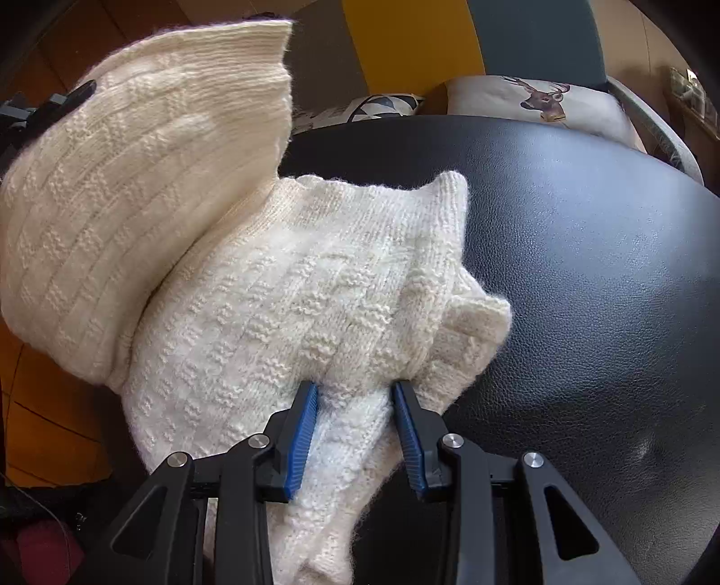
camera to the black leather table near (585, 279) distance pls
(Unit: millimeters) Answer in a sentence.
The depth of the black leather table near (585, 279) is 117 millimeters.

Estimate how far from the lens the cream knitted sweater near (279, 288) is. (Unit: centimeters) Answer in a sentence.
Along the camera's viewing axis, the cream knitted sweater near (279, 288) is 13.6 centimeters out.

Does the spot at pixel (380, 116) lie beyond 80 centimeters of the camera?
no

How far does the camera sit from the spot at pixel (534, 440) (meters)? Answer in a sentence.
In camera coordinates, the spot at pixel (534, 440) has a depth of 0.094 meters.

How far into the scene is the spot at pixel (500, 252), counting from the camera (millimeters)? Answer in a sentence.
Measured from the camera, the spot at pixel (500, 252) is 147 millimeters away.

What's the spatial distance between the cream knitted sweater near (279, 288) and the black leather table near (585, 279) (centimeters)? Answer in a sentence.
The direct distance between the cream knitted sweater near (279, 288) and the black leather table near (585, 279) works out to 17.1 centimeters.

